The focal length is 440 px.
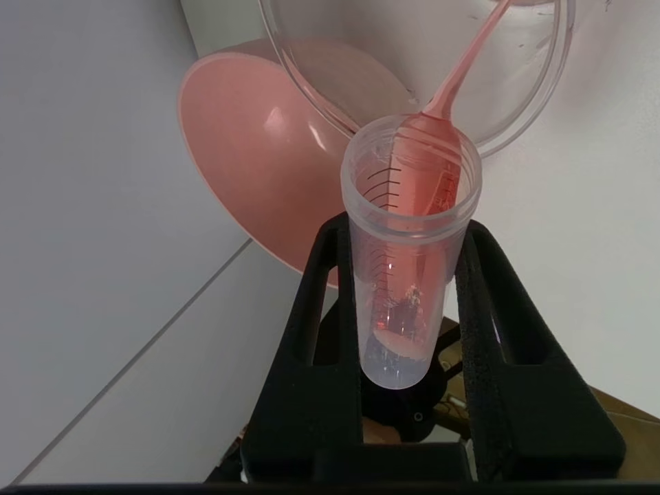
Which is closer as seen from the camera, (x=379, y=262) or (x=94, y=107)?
(x=379, y=262)

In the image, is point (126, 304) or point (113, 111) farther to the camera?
point (126, 304)

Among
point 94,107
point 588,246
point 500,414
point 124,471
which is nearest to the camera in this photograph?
point 500,414

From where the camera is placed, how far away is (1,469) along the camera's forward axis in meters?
0.33

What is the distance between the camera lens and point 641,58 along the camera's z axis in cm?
16.4

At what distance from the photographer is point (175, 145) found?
1.107ft

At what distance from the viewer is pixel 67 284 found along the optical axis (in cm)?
31.1

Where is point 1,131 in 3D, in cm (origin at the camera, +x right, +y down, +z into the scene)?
(-16.9, -6.0, 24.3)

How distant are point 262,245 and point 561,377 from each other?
241 mm

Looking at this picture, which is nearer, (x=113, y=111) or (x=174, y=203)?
(x=113, y=111)

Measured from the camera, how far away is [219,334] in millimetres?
488

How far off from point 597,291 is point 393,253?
218 millimetres

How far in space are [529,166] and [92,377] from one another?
351mm

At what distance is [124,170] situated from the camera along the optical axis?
0.31 meters

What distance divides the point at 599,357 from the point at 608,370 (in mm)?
14

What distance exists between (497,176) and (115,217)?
0.841 ft

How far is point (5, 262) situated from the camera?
10.70 inches

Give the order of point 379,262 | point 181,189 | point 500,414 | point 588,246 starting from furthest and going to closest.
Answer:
point 181,189
point 588,246
point 379,262
point 500,414

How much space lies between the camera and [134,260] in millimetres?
349

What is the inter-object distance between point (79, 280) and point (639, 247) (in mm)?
350

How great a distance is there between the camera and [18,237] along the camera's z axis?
0.894 feet

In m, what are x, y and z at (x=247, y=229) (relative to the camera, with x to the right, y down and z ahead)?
(-0.053, -0.011, 0.296)

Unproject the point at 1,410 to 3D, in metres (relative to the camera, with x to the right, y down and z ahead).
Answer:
(-0.215, 0.107, 0.309)
